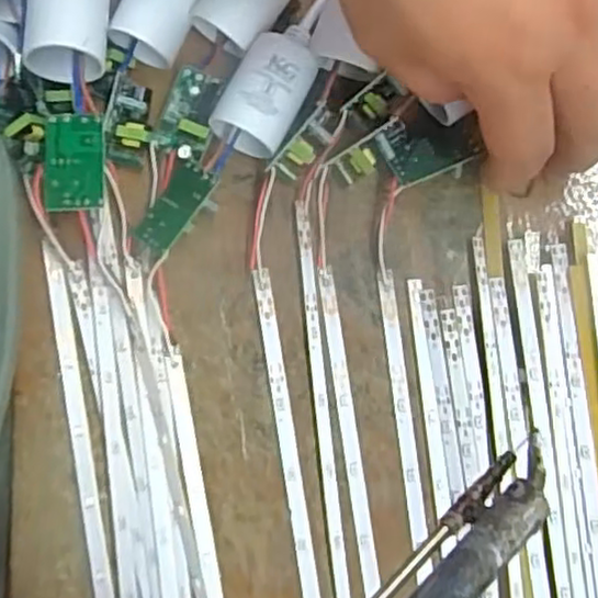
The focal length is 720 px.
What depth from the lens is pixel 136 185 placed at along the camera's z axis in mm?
307

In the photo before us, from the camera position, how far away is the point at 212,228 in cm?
29.7

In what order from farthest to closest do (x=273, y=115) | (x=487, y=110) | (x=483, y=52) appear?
1. (x=273, y=115)
2. (x=487, y=110)
3. (x=483, y=52)

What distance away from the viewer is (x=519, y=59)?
0.619 feet

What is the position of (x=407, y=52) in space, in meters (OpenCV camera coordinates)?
(0.033, -0.075, 0.210)

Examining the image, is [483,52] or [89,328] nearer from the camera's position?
[483,52]

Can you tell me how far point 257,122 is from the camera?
269 millimetres

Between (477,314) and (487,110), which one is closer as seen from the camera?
(487,110)

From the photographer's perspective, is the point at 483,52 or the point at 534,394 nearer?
the point at 483,52

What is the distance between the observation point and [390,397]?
0.287 meters

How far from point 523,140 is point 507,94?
0.079 ft

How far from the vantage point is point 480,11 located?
18.0 centimetres

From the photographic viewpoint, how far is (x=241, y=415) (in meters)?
0.295

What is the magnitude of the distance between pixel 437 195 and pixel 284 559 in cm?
14.7

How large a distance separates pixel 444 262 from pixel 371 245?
1.21 inches

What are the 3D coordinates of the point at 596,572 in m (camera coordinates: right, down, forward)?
(0.106, 0.096, 0.263)

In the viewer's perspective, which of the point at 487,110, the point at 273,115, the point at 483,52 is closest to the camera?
the point at 483,52

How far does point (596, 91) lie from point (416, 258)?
101 millimetres

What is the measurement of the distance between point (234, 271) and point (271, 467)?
2.97 inches

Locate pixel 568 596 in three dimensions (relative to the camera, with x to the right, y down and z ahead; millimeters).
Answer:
(97, 105, 266)

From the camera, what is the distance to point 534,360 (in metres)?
0.272

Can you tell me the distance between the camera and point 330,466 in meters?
0.287

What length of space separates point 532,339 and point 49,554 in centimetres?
19.2
